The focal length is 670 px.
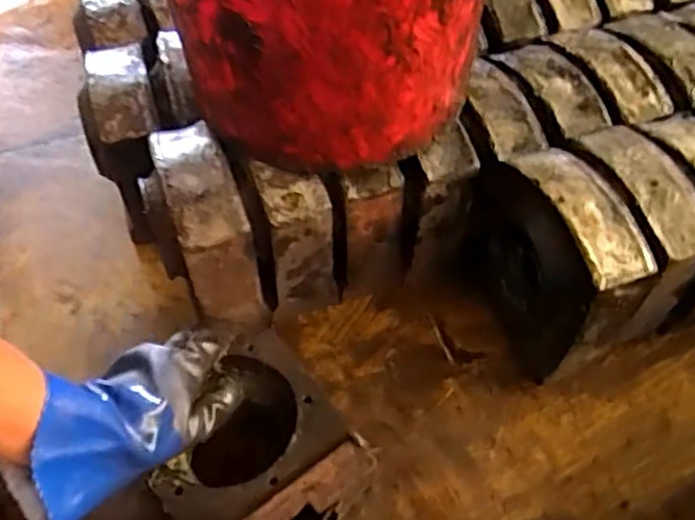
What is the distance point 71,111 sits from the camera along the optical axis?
100.6cm

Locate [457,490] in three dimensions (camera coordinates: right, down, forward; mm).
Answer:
(102, 214, 621)

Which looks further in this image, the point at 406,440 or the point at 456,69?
the point at 406,440

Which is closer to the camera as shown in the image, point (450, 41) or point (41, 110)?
point (450, 41)

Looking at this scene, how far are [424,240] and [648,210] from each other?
0.220m

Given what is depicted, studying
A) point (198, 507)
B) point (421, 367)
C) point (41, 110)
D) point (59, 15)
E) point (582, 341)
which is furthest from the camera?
point (59, 15)

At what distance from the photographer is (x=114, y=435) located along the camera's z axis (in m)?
0.482

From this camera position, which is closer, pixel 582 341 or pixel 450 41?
pixel 450 41

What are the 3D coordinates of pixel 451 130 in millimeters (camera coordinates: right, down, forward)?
(101, -125, 650)

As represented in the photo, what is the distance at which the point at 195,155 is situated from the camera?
0.633 metres

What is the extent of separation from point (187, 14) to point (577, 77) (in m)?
0.407

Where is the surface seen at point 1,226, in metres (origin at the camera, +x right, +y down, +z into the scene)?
(-0.439, -0.043, 0.851)

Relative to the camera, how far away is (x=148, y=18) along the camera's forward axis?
0.804 metres

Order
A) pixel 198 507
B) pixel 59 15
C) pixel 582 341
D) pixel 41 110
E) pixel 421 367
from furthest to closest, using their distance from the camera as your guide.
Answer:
pixel 59 15
pixel 41 110
pixel 421 367
pixel 582 341
pixel 198 507

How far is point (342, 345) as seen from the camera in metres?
0.718

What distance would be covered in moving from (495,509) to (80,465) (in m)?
0.361

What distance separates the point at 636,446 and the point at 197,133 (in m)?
0.525

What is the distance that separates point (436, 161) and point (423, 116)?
6.2 centimetres

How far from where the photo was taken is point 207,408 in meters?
0.570

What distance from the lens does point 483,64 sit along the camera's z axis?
28.50 inches

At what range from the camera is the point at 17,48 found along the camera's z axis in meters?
1.111

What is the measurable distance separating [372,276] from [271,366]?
0.170 meters

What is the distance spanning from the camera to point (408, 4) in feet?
1.609
